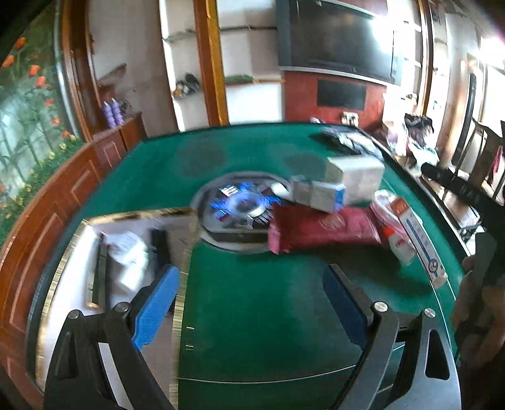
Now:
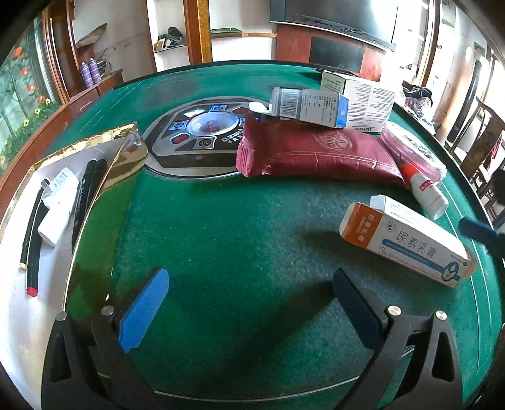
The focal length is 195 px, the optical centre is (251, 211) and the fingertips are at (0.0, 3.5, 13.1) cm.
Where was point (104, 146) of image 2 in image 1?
[165, 219]
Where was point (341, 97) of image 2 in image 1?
[338, 190]
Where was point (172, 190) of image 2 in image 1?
[225, 260]
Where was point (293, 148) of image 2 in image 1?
[305, 232]
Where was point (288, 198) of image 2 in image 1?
[302, 267]
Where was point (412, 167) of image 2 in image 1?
[391, 230]
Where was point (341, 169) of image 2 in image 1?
[336, 244]
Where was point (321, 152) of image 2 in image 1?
[323, 234]
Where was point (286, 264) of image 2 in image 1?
[304, 312]
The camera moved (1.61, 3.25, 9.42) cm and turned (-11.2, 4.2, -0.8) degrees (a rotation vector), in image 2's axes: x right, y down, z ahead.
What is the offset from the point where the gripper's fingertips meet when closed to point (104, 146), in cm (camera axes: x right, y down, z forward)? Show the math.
Same point in image 1: (165, 219)
Lens distortion: too large to triangulate
Depth ≈ 15.9 cm
Right of the camera ≈ -16.2 cm
Down from the camera ≈ -7.2 cm
Offset = (right, down, depth) − fingertips = (-16.2, -7.2, 15.9) − (0.0, 3.5, 13.1) = (-16.2, -10.7, 2.8) cm
Between the fingers? no
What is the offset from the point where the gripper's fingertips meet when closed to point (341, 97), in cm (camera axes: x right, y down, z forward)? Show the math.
Same point in image 1: (338, 190)
Lens distortion: too large to triangulate
Depth ≈ 14.4 cm
Right of the camera ≈ 8.3 cm
Down from the camera ≈ -10.6 cm
Offset = (right, down, depth) − fingertips = (8.3, -10.6, 14.4) − (0.0, 3.5, 13.1) = (8.3, -14.1, 1.3) cm
Between the fingers? no
